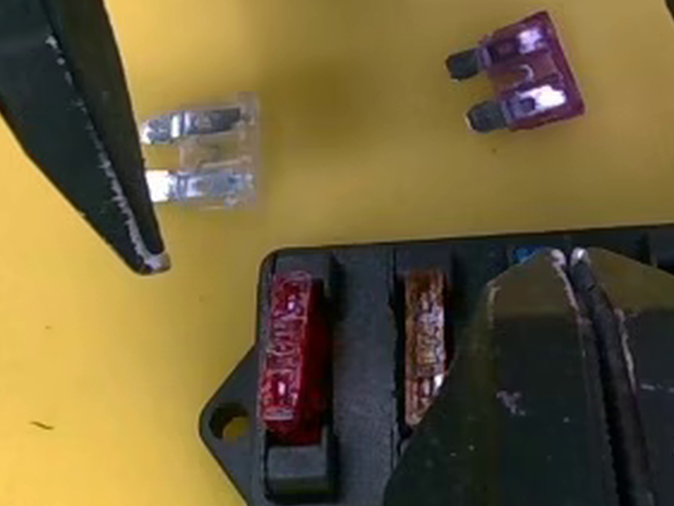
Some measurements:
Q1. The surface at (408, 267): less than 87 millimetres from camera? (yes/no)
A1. No

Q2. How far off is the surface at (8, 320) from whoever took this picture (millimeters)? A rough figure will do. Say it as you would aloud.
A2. One hundred fifty-three millimetres

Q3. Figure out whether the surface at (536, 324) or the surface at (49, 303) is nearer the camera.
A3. The surface at (536, 324)

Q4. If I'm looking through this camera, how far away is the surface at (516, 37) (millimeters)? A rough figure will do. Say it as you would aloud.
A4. One hundred fifty millimetres

